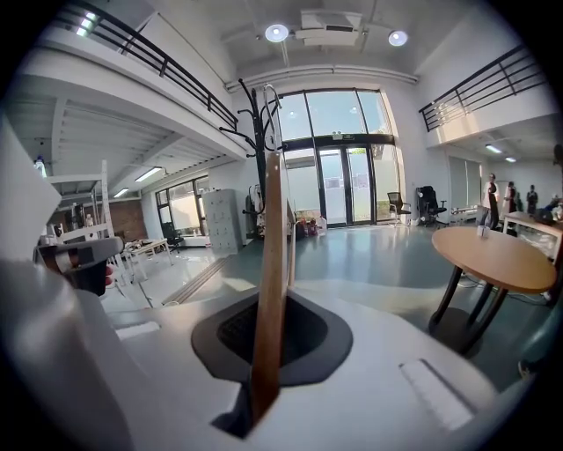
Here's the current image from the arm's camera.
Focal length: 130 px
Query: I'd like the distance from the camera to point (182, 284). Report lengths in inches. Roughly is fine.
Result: 78
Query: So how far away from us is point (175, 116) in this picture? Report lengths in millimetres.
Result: 1163
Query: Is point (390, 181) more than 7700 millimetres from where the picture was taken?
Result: No
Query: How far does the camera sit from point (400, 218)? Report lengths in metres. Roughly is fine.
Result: 3.22
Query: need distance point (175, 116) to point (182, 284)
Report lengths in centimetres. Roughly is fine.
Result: 266
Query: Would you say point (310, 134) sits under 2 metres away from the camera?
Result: No
